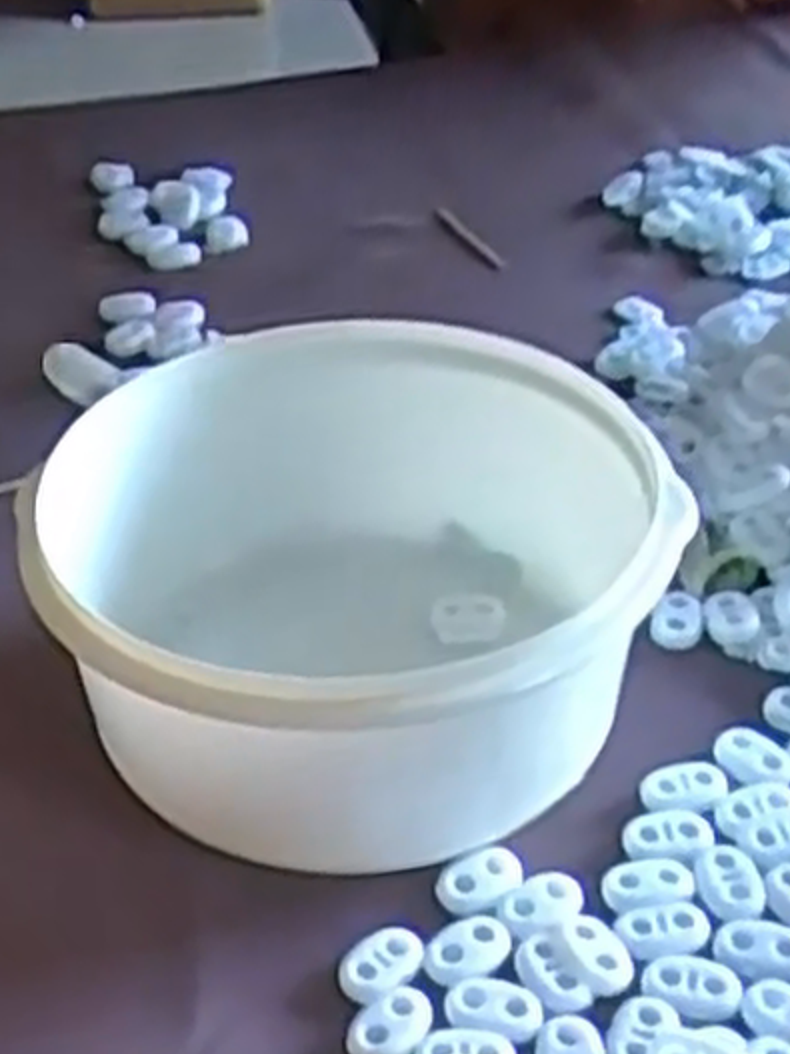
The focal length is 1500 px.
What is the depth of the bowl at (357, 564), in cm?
39.6
